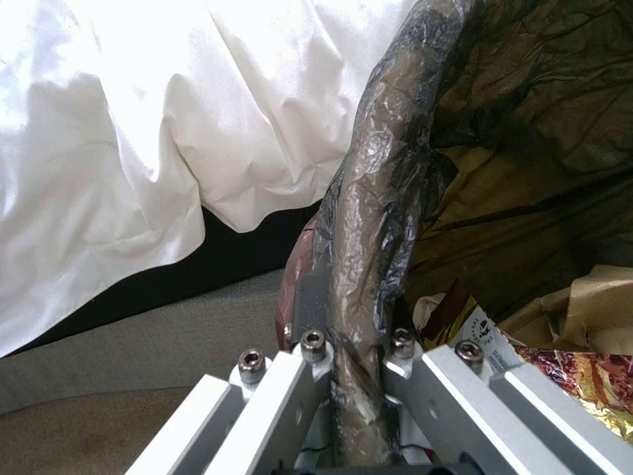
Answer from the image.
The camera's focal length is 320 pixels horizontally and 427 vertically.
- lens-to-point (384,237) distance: 10.9 cm.
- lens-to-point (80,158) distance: 26.0 cm.
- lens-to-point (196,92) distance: 25.5 cm.
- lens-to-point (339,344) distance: 10.4 cm.
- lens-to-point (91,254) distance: 30.7 cm.
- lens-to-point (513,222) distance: 25.2 cm.
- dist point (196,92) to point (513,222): 26.5 cm.
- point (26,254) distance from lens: 27.5 cm.
